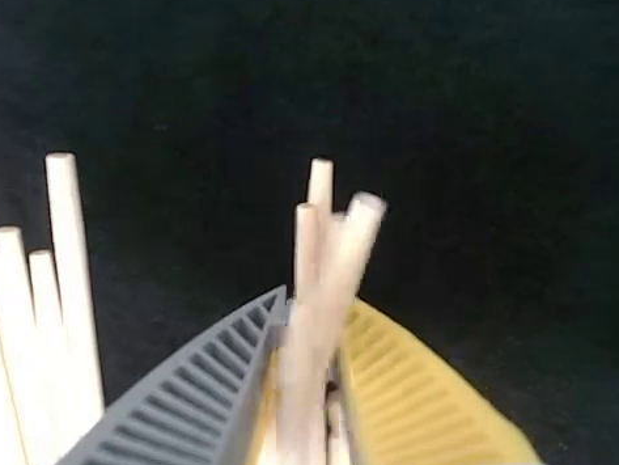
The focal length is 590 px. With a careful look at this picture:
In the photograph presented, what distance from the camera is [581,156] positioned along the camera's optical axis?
0.355 feet

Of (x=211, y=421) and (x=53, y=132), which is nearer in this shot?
(x=211, y=421)

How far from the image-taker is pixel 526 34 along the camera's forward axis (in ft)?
0.335

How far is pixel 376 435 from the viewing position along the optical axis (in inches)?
3.66

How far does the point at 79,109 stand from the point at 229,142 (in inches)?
1.18

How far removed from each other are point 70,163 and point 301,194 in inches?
1.85

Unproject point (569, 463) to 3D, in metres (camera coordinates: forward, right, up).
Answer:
(0.129, 0.056, -0.050)

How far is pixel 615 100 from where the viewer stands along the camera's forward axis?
104mm

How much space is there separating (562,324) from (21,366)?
0.111 metres

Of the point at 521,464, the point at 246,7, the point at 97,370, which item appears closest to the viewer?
the point at 521,464

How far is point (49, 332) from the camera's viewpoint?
12.6 centimetres

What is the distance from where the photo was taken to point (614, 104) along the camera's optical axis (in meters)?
0.104

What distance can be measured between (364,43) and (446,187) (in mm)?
31

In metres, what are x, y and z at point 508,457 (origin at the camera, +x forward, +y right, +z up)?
(0.084, 0.028, -0.031)

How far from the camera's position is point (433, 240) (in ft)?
0.384

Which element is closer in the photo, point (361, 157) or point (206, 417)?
point (206, 417)

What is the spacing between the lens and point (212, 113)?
0.372 feet

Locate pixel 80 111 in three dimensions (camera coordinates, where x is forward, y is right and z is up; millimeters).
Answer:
(117, -44, 23)

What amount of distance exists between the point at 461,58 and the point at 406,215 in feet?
0.102

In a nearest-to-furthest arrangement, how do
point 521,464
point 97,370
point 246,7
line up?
point 521,464, point 246,7, point 97,370

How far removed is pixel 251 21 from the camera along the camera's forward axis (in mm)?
107

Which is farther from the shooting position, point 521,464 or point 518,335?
point 518,335

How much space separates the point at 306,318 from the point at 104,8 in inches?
2.73
